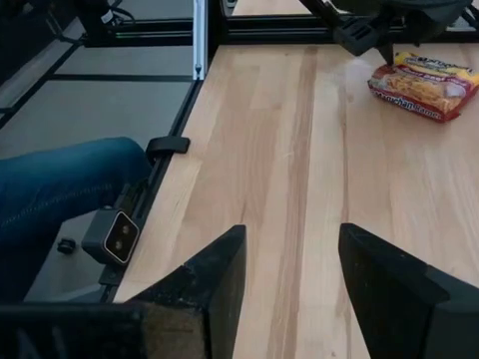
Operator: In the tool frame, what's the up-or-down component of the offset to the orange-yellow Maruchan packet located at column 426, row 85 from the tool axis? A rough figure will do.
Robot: up: 26 mm
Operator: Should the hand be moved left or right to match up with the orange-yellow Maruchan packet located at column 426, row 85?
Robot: right
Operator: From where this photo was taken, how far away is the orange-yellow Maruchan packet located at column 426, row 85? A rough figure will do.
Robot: around 420 mm
